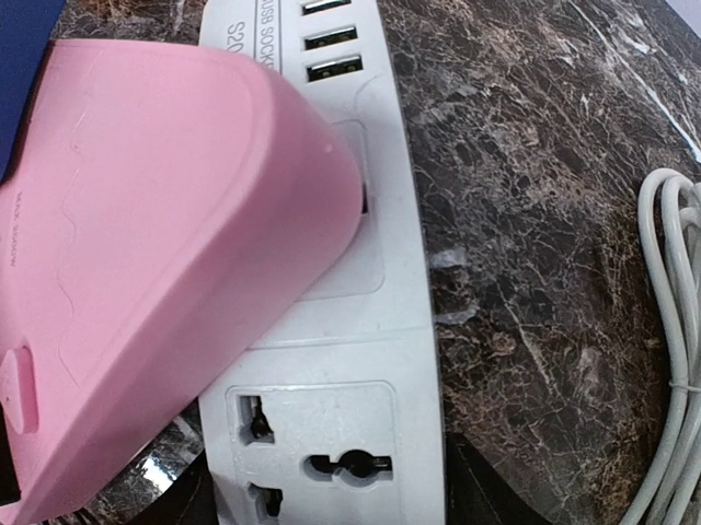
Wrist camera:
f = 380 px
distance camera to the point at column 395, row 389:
6.2cm
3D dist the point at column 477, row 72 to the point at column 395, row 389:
11.8cm
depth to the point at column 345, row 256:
6.6cm
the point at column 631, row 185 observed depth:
11.8cm
